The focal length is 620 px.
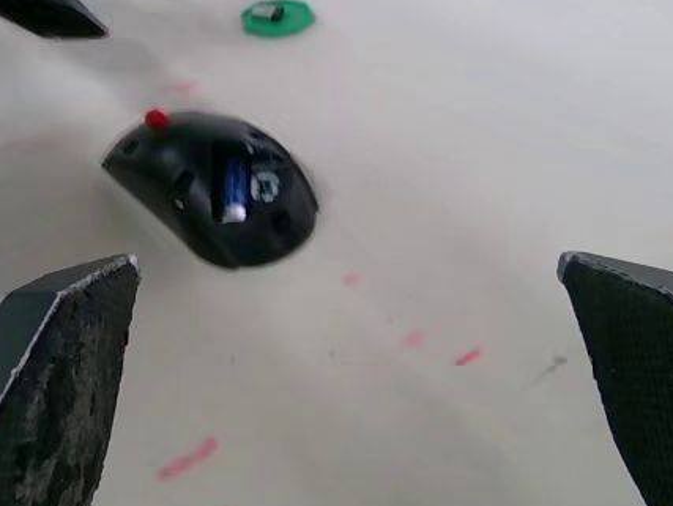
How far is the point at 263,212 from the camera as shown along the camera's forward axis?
24.5 centimetres

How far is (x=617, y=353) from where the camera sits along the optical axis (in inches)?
3.57

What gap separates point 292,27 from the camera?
0.384 metres

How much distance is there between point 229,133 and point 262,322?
3.42 inches

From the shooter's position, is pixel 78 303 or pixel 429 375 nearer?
pixel 78 303

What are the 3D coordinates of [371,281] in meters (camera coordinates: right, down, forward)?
(0.013, 0.011, 0.244)

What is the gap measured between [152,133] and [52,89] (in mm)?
120

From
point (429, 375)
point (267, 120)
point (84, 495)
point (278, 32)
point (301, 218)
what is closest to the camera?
point (84, 495)

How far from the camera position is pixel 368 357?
219 mm

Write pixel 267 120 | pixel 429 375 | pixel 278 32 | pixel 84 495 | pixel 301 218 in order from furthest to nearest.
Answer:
1. pixel 278 32
2. pixel 267 120
3. pixel 301 218
4. pixel 429 375
5. pixel 84 495

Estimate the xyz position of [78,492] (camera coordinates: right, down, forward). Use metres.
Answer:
(-0.031, 0.029, 0.072)

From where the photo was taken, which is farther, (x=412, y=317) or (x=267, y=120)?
(x=267, y=120)

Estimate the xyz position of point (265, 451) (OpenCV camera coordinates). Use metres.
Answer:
(-0.023, 0.063, 0.194)

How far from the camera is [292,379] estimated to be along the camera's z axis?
212 mm

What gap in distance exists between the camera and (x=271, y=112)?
32.5 centimetres

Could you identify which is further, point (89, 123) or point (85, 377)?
point (89, 123)

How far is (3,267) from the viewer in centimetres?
25.1

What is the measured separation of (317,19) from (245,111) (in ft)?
0.368

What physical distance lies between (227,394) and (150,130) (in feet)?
0.433

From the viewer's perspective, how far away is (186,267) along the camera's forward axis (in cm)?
25.1

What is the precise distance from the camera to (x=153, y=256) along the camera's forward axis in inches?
10.05

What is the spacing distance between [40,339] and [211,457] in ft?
0.459

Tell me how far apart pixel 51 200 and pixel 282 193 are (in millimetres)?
116
